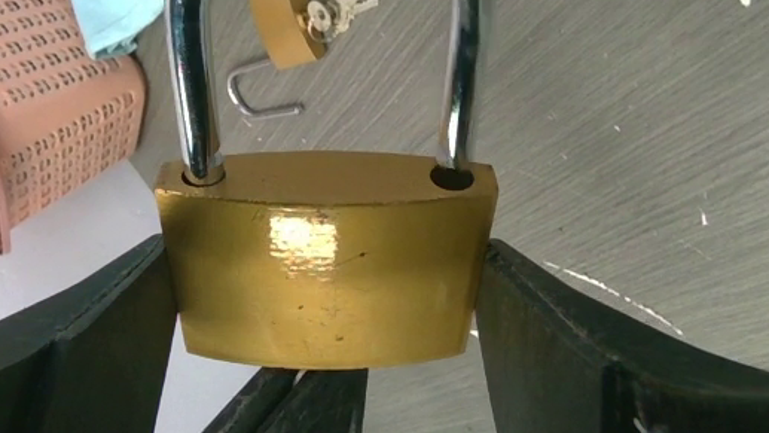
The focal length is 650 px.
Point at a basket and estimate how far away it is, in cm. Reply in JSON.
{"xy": [9, 115], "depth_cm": 51.5}
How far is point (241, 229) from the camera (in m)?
0.127
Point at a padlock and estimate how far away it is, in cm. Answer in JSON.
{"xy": [325, 243], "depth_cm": 12.7}
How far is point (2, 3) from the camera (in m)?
0.565
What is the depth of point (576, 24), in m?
0.301
